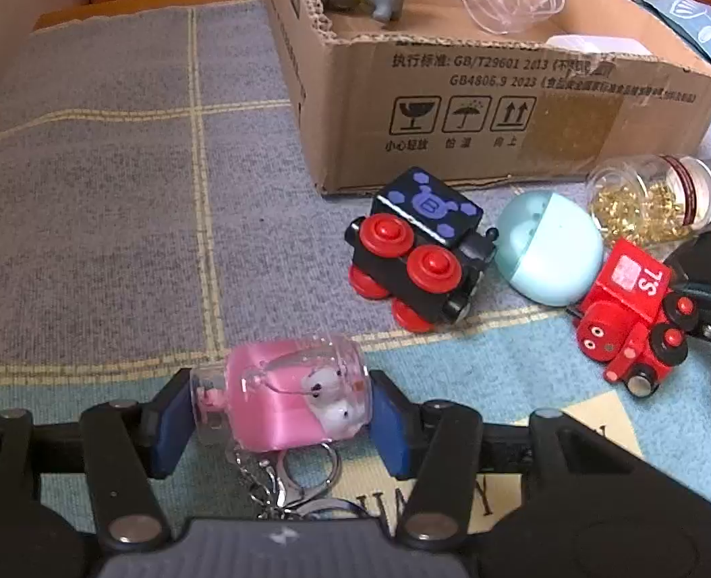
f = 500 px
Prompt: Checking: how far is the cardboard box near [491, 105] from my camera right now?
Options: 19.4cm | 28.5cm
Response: 19.4cm

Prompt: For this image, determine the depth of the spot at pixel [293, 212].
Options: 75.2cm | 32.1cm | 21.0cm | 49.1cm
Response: 21.0cm

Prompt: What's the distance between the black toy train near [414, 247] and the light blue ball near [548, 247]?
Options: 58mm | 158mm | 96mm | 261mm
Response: 58mm

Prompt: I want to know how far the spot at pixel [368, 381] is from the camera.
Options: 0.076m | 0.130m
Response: 0.130m

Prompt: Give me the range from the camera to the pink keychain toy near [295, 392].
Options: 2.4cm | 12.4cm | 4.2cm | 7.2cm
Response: 12.4cm

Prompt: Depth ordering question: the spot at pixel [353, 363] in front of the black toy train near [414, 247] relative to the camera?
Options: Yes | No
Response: Yes

